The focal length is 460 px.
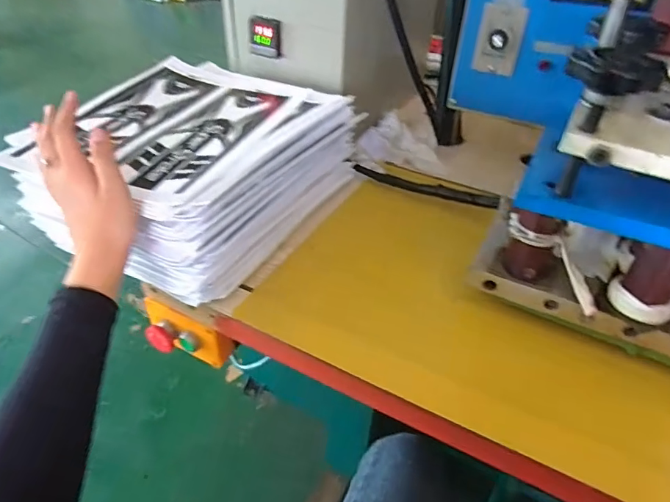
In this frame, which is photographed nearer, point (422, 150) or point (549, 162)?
point (549, 162)

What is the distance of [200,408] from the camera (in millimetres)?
1305

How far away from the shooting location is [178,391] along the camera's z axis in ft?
4.354

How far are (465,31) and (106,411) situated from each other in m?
1.227

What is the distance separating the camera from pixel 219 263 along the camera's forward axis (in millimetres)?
472

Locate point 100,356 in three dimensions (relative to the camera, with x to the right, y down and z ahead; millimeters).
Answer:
(-191, 86, 375)

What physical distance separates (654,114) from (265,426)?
1141 millimetres

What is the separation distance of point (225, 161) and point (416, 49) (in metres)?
0.590

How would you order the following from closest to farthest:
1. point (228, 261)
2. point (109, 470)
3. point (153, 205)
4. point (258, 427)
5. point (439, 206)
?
point (153, 205) → point (228, 261) → point (439, 206) → point (109, 470) → point (258, 427)

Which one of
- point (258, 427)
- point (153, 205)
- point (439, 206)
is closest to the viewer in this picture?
point (153, 205)

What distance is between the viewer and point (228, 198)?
1.461 ft

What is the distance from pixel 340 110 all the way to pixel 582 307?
1.186 feet

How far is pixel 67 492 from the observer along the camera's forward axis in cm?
32.9

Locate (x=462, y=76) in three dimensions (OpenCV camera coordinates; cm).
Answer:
(18.6, -25.6, 68.4)

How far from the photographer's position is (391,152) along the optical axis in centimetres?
76.5

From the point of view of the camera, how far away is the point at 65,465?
0.336 m

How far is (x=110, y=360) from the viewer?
123.8 cm

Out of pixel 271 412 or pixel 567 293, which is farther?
pixel 271 412

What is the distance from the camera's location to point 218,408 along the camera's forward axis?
51.54 inches

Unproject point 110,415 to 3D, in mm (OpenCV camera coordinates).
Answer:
(-604, 440, 1236)

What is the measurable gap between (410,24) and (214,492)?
3.634 feet

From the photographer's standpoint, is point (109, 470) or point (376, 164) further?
point (109, 470)

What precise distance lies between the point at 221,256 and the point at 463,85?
45.2 cm
